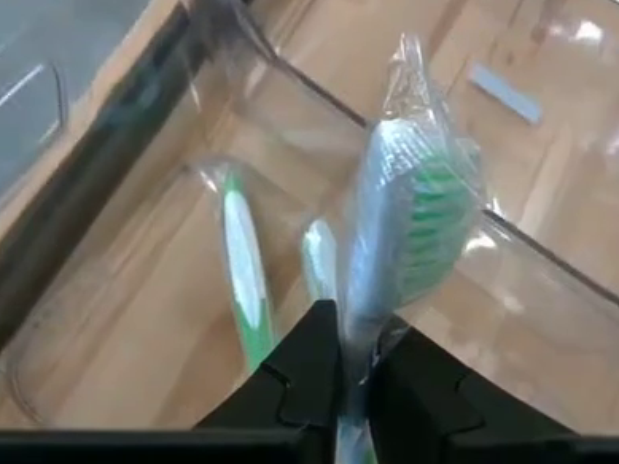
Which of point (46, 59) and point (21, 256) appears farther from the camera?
point (46, 59)

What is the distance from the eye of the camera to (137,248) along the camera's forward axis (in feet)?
0.75

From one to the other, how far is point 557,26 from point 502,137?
2.89 inches

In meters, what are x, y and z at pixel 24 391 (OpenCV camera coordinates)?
(-0.121, 0.068, 0.214)

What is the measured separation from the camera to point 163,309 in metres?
0.22

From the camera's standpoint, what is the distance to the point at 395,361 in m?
0.08

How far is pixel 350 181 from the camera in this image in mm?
244

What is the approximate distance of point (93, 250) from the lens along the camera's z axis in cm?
22.9

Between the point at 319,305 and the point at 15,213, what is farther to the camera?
the point at 15,213

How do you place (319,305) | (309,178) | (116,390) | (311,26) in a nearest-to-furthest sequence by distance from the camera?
(319,305) → (116,390) → (309,178) → (311,26)

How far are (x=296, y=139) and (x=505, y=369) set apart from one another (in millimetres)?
142

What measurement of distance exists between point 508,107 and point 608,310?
0.11m

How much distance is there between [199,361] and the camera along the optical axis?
218 mm

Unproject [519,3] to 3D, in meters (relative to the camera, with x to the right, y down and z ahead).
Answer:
(0.111, -0.121, 0.275)

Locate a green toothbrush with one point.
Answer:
[404,194]

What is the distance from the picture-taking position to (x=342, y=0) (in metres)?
0.27

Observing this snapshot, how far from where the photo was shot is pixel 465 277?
0.23 meters
